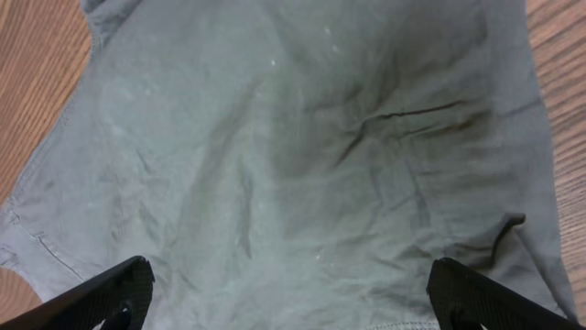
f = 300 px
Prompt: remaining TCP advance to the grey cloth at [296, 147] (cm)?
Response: about 11.9 cm

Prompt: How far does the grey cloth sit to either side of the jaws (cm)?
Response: right 0.3 cm

